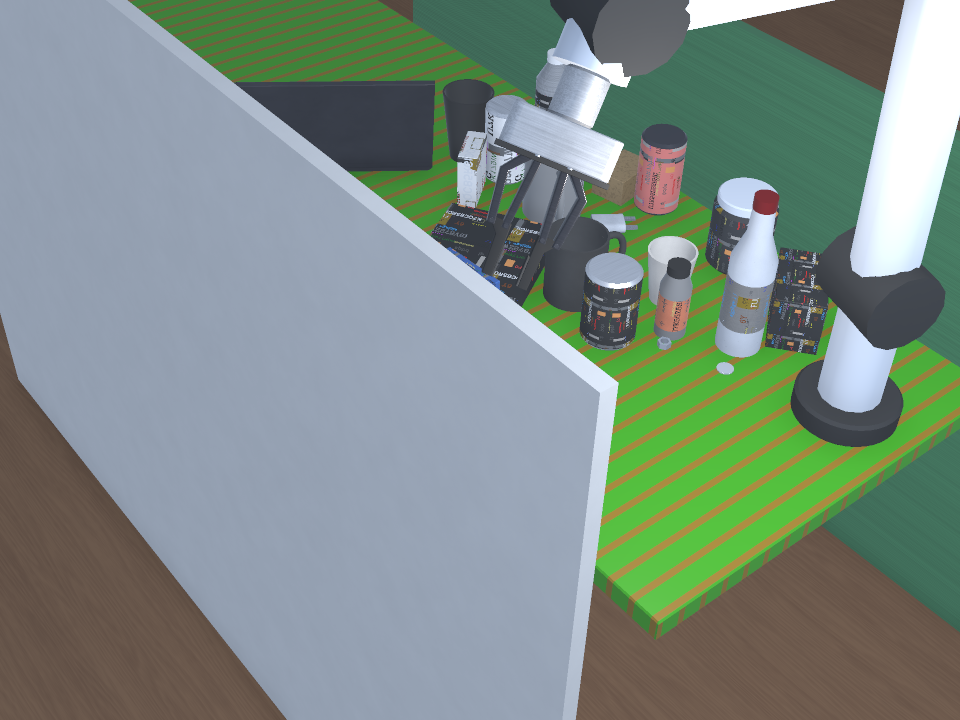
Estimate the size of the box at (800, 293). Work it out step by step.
Real span ≈ 13.9 cm
Edge pixels: (791, 350), (807, 251)
Span in pixels = √((807 − 791)² + (350 − 251)²) = 100 px
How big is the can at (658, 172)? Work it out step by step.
Real span ≈ 13.3 cm
Edge pixels: (653, 214), (666, 124)
Span in pixels = √((666 − 653)² + (214 − 124)²) = 91 px
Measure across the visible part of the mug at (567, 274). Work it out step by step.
Real span ≈ 12.5 cm
Edge pixels: (548, 301), (604, 227)
Span in pixels = √((604 − 548)² + (301 − 227)²) = 93 px
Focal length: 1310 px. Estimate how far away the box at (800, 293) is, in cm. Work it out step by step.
Depth = focal length × real span ÷ span in pixels = 1310 × 13.9 ÷ 100 = 182.1 cm
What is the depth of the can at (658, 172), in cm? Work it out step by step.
Depth = focal length × real span ÷ span in pixels = 1310 × 13.3 ÷ 91 = 191.5 cm
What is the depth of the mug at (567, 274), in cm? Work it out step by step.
Depth = focal length × real span ÷ span in pixels = 1310 × 12.5 ÷ 93 = 176.1 cm
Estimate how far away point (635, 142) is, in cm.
250.0
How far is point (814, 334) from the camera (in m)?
1.698
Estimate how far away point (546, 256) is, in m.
1.757
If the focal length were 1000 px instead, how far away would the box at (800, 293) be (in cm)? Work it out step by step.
Depth = focal length × real span ÷ span in pixels = 1000 × 13.9 ÷ 100 = 139.0 cm
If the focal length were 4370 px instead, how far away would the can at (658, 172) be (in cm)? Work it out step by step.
Depth = focal length × real span ÷ span in pixels = 4370 × 13.3 ÷ 91 = 638.7 cm
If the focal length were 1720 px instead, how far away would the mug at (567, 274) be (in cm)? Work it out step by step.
Depth = focal length × real span ÷ span in pixels = 1720 × 12.5 ÷ 93 = 231.2 cm
